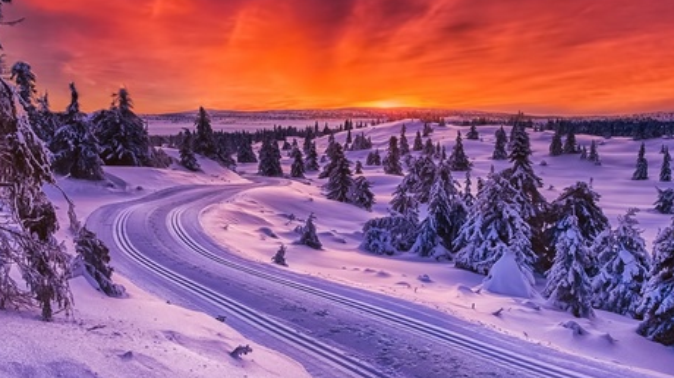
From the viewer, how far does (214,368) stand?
6203 millimetres

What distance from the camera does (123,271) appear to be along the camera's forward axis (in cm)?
1673

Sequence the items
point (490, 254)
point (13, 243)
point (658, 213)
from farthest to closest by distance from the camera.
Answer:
point (658, 213)
point (490, 254)
point (13, 243)

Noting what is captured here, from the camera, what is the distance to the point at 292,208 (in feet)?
140

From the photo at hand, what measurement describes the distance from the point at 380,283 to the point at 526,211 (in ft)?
42.1

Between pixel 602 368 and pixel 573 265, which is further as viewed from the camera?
pixel 573 265

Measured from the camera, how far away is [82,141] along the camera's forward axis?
39977 mm

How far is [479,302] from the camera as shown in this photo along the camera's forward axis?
17249mm

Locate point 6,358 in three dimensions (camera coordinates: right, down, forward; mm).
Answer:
(-3083, 1582, 4174)

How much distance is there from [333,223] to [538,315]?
26094mm

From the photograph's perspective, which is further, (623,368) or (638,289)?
(638,289)

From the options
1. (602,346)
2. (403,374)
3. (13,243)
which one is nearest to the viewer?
(13,243)

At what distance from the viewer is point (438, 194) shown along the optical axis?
1268 inches

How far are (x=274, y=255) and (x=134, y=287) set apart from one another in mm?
10501

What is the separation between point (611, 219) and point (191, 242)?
3969 cm

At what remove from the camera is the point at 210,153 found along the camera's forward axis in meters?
72.7

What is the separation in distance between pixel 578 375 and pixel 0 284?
10.0 metres

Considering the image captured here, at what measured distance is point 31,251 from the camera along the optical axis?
6.17 m

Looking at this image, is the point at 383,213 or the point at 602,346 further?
the point at 383,213

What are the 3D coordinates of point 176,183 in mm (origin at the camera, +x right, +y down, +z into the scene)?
(-17291, -483, 49214)

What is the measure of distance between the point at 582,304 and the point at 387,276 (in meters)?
8.33

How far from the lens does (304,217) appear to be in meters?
40.8

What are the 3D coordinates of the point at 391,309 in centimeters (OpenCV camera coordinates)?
(159, 352, 1316)
